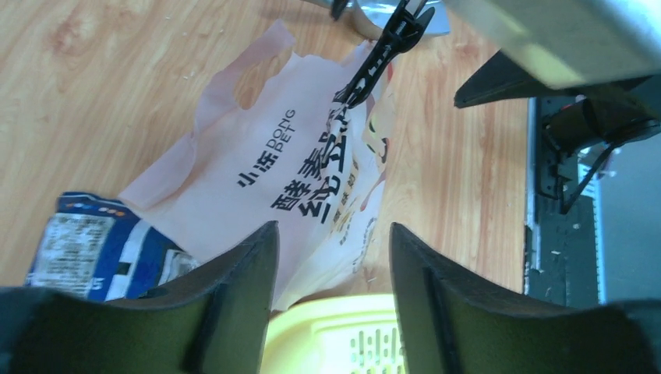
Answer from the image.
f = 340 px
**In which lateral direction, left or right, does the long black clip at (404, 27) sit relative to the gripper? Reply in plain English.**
To line up with the long black clip at (404, 27), the gripper must shift right.

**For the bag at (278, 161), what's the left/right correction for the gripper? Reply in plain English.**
The side offset from the fingertips to the bag at (278, 161) works out to 3.8 cm to the left.

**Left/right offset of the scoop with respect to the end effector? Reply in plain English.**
The off-center distance of the scoop from the gripper centerline is 3.5 cm to the right.

